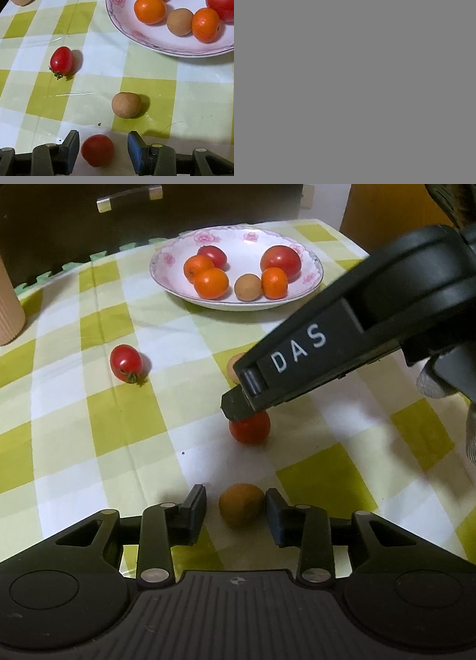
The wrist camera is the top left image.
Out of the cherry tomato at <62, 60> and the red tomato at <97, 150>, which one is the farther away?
the cherry tomato
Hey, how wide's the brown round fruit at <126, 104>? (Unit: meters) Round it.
0.03 m
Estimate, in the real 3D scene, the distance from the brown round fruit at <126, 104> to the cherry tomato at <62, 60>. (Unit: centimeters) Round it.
9 cm
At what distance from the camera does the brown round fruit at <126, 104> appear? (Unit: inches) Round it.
7 in
